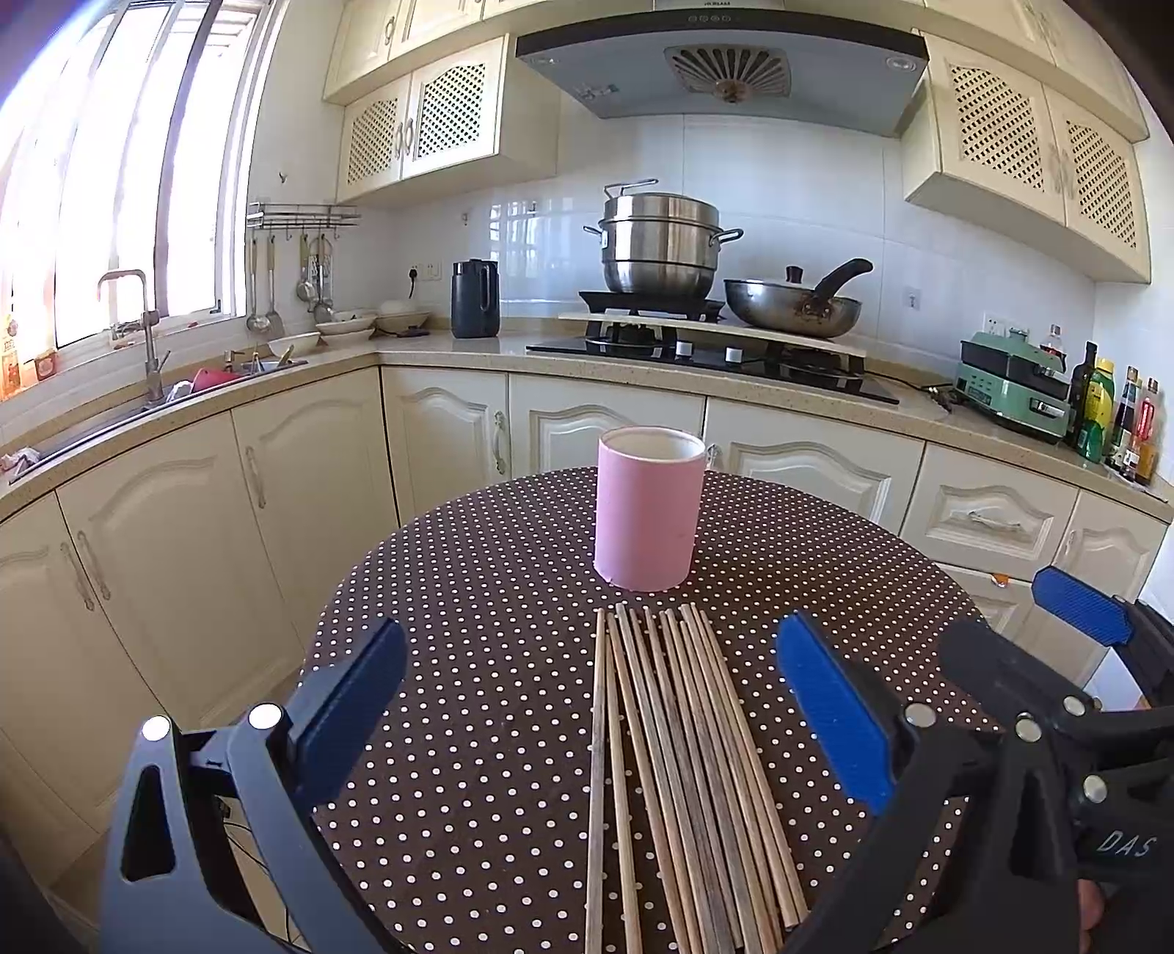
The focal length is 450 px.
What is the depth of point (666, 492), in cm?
31.5
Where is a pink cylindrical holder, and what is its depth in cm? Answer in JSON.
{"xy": [650, 468], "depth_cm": 30.8}
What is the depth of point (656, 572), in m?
0.344
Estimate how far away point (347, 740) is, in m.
0.073
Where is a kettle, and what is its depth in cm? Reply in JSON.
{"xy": [475, 279], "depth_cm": 114.0}
